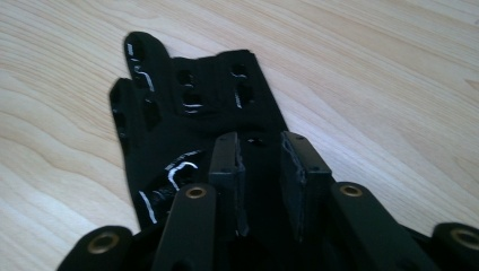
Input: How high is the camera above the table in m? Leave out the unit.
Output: 0.145
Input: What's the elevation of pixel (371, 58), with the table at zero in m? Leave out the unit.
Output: 0.000
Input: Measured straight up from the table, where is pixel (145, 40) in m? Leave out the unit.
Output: 0.017
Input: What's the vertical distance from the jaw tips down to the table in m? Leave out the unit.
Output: 0.037
